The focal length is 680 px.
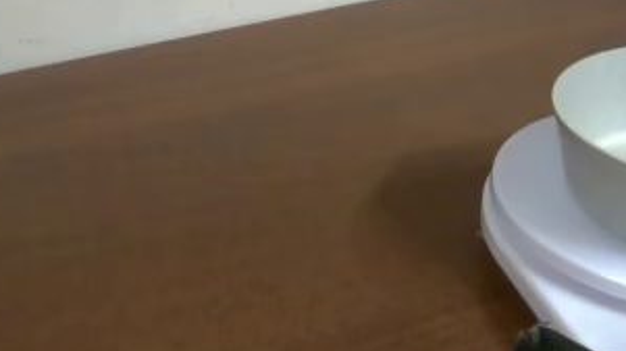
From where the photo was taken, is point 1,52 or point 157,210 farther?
point 1,52

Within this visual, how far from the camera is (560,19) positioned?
59.1 cm

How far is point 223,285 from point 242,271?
14mm

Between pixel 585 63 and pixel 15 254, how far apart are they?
1.043 feet

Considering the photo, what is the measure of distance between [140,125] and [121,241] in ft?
0.43

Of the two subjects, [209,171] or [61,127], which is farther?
[61,127]

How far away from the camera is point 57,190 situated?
42.2 cm

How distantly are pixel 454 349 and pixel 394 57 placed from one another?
0.30 meters

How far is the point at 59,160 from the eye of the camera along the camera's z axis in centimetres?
45.0

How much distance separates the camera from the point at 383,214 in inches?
15.43

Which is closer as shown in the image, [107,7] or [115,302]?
[115,302]

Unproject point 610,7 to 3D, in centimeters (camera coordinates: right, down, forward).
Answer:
(24.9, -14.4, 60.8)

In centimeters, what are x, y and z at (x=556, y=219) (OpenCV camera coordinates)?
(10.5, 1.8, 32.2)

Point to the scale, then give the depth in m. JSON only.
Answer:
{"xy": [618, 306], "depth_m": 0.299}

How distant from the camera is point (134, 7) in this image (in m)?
0.58

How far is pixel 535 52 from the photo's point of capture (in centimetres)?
54.3

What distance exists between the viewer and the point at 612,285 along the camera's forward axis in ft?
0.97

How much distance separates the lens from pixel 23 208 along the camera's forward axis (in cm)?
40.9
